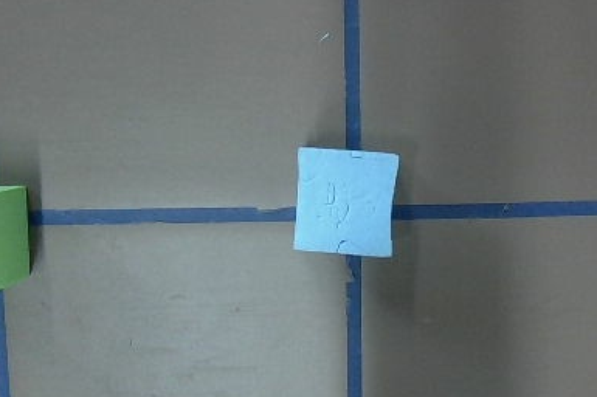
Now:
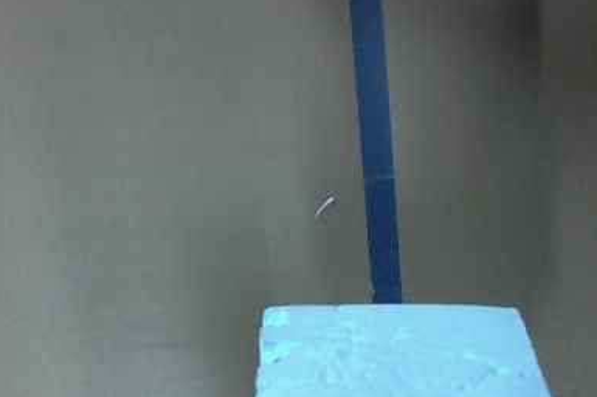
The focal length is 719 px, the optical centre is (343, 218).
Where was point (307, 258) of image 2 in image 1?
[314, 64]
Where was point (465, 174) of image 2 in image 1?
[394, 26]
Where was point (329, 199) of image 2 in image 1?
[327, 34]
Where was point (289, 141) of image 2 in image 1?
[309, 5]
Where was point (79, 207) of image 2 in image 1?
[204, 31]
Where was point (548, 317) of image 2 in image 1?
[432, 102]
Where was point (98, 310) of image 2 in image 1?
[208, 85]
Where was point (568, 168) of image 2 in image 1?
[443, 26]
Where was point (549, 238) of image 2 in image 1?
[434, 61]
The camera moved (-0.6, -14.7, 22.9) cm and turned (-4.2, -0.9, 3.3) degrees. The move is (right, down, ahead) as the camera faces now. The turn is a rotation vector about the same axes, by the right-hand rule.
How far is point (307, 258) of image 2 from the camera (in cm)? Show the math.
In image 1: (314, 64)
Lens distortion: small
Corrected for the turn = (314, 64) rotated by (4.2, 0.9, -3.3) degrees = (314, 10)
Disparity in y = 10 − 258 = -248 px
Pixels from centre = 10 − 218 = -208 px
Depth = (focal length × move down − pixels from centre × move ahead) ÷ disparity = (719 × (-14.7) − (-208) × 22.9) ÷ (-248) = (-10569.3 − (-4763.2)) ÷ (-248) = -5806.1 ÷ (-248) = 23.4 cm
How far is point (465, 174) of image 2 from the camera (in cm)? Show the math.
In image 1: (394, 26)
Lens distortion: small
Corrected for the turn = (394, 26) rotated by (4.2, 0.9, -3.3) degrees = (394, -35)
Disparity in y = -35 − 174 = -209 px
Pixels from centre = -35 − 218 = -253 px
Depth = (focal length × move down − pixels from centre × move ahead) ÷ disparity = (719 × (-14.7) − (-253) × 22.9) ÷ (-209) = (-10569.3 − (-5793.7)) ÷ (-209) = -4775.6 ÷ (-209) = 22.8 cm
